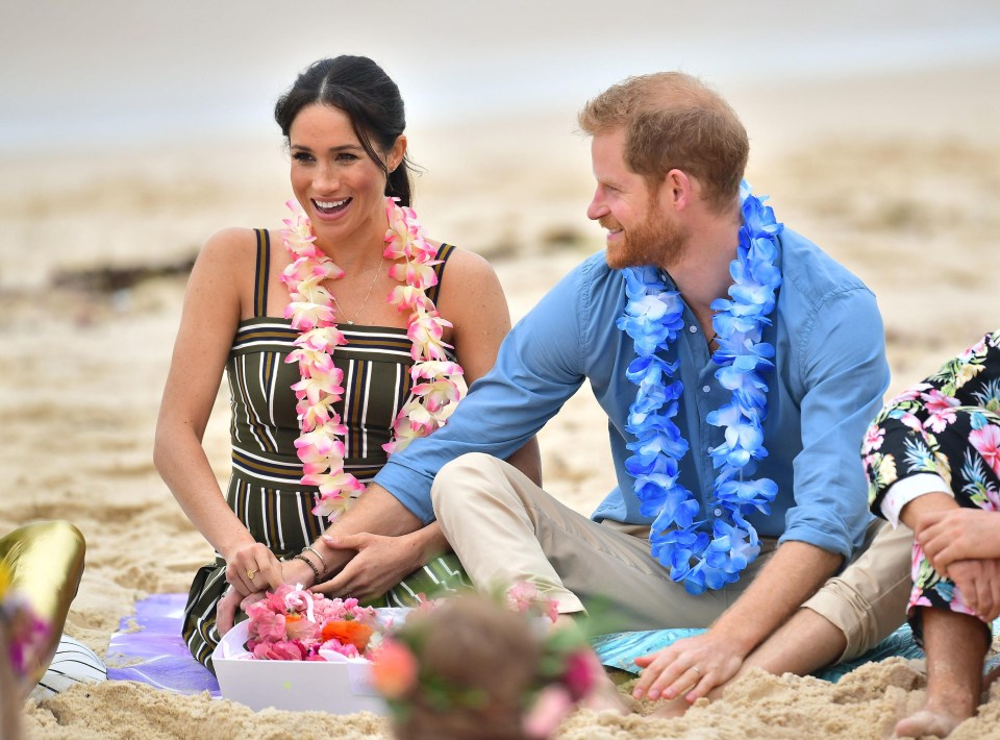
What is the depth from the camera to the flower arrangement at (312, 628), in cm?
650.0
